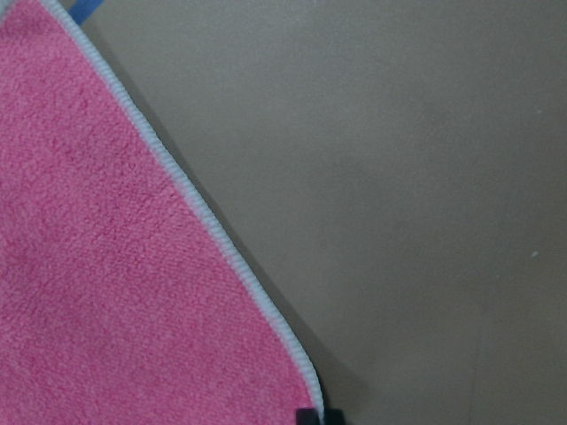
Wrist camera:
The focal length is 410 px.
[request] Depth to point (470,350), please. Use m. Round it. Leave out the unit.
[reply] 0.15
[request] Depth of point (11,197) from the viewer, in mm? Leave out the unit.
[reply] 188
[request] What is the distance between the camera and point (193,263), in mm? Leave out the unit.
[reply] 168
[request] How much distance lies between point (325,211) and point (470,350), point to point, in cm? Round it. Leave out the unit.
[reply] 7
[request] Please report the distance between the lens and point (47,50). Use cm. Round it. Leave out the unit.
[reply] 19
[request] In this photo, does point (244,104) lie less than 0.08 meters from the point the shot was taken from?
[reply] No
